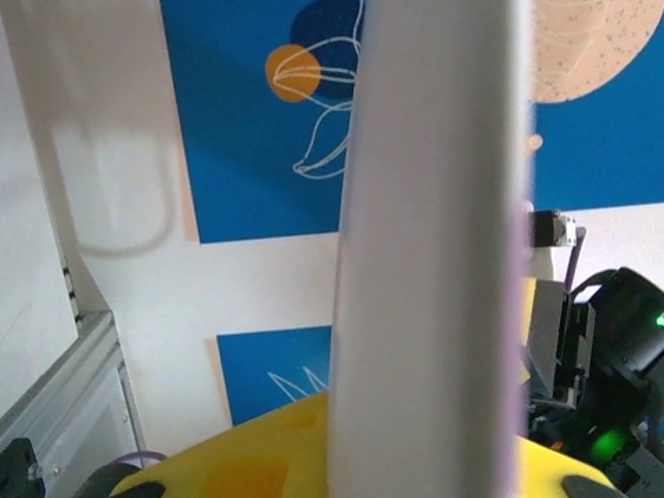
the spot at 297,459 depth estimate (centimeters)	7.1
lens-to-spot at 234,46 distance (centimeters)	58.4
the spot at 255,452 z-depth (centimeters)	7.3
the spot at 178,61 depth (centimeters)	58.9
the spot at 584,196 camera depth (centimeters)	64.4
